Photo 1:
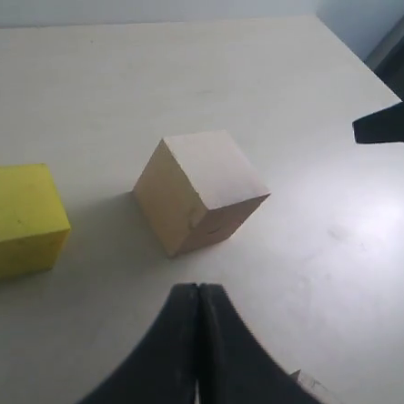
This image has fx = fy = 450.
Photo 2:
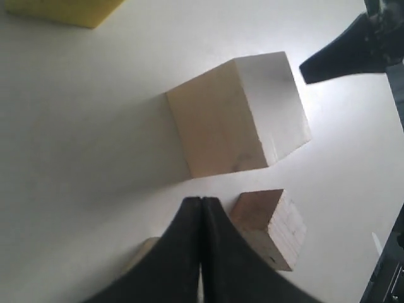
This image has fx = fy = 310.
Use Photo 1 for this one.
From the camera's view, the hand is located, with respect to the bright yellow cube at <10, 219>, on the right.
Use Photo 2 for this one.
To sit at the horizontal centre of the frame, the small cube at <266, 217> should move left.
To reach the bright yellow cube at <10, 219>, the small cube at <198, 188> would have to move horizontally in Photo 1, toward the left.
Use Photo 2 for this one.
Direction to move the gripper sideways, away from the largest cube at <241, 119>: left.
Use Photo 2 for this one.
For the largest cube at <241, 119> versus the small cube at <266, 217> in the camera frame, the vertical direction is up.
